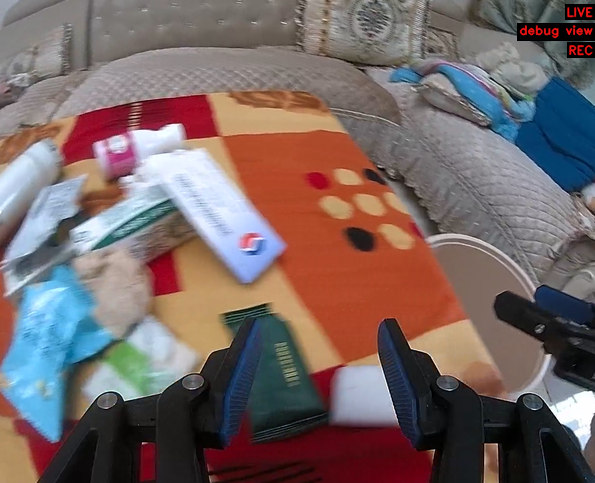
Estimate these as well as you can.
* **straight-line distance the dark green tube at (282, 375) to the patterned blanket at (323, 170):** 25.3 centimeters
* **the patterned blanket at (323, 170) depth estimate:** 35.8 centimeters
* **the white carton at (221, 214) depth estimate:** 22.3 centimeters
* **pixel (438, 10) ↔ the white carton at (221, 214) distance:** 202.3 centimeters
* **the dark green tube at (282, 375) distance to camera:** 17.4 centimeters
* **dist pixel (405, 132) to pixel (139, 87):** 103.5 centimeters
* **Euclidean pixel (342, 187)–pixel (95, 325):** 28.4 centimeters
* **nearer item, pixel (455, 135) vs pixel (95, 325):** pixel (95, 325)
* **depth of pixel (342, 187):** 33.9 centimeters
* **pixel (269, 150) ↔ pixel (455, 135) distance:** 80.7 centimeters
